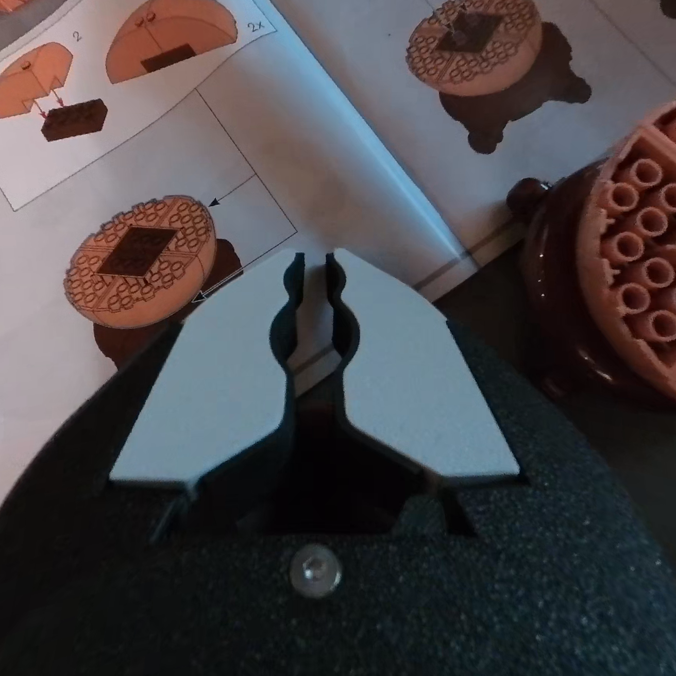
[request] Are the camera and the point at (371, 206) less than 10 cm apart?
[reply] No
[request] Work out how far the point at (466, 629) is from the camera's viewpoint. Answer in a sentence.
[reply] I'd say 5.0 cm.
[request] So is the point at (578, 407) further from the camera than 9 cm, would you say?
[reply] Yes
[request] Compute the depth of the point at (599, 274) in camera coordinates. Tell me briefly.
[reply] Somewhere near 9.3 cm.
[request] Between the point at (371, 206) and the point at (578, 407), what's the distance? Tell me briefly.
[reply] 9.6 cm
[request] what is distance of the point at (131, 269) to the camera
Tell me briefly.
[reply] Roughly 14.2 cm from the viewpoint.
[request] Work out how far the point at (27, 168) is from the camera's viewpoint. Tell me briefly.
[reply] 14.2 cm or so.
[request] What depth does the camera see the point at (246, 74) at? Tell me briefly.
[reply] About 13.8 cm from the camera.
